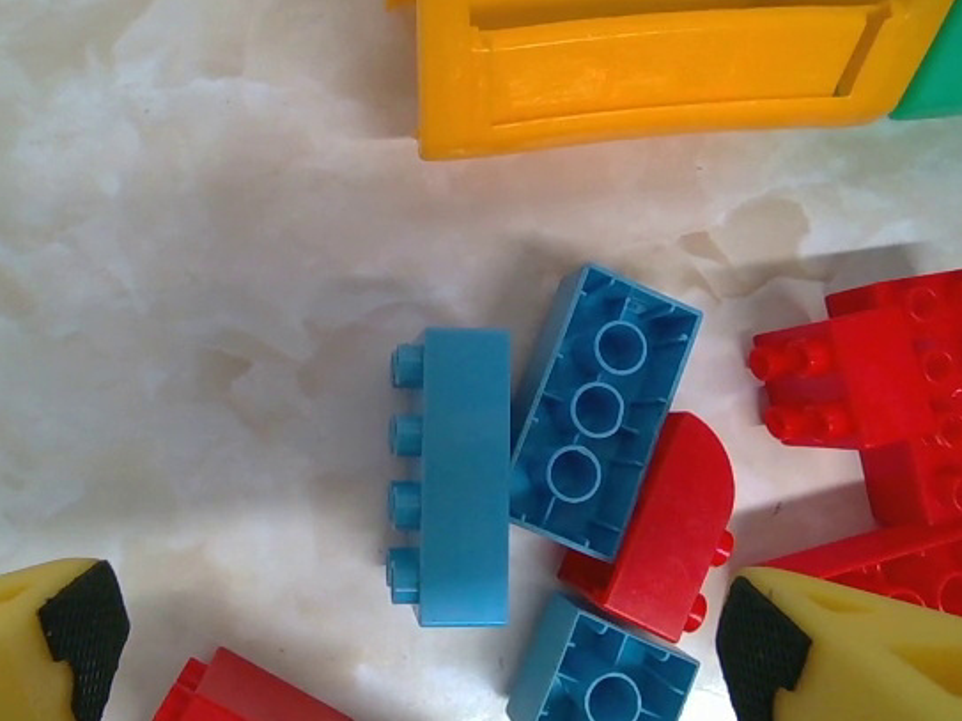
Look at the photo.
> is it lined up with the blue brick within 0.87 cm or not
Nope.
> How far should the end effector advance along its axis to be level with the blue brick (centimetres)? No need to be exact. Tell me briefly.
Estimated 5 cm.
